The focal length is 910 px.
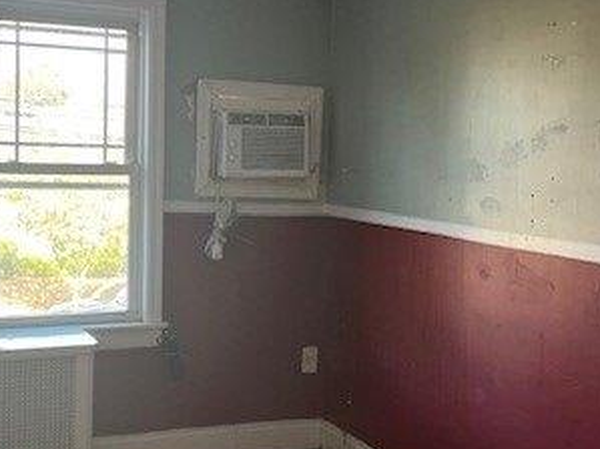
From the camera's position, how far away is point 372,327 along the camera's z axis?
13.2ft

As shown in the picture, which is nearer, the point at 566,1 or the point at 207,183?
the point at 566,1

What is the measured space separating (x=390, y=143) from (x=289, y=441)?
5.01 ft

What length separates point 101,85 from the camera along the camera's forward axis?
153 inches

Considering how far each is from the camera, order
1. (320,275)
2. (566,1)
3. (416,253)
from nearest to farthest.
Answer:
(566,1)
(416,253)
(320,275)

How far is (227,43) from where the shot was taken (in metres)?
4.05

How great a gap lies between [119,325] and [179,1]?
1447 mm

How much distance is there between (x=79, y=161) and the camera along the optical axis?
3.86 meters

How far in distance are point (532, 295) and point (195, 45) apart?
1.85 m

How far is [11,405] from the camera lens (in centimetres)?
348

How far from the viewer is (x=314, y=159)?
4216 mm

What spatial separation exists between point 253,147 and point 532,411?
1.70 m

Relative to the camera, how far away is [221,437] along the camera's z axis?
4.18 metres

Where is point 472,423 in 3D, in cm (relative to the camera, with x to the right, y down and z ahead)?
(63, 73, 338)

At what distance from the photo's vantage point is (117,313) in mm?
3998

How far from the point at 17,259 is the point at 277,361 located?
130 centimetres

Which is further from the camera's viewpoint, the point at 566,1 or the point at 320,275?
the point at 320,275

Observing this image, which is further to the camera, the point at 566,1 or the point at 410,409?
the point at 410,409

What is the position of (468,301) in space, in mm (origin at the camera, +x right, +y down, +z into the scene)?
(620, 285, 3383)

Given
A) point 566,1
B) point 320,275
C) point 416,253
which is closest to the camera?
point 566,1

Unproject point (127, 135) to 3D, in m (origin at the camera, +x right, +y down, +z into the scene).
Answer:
(-0.76, -0.39, 3.95)

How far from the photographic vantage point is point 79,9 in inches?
149

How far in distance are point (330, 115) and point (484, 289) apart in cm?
131
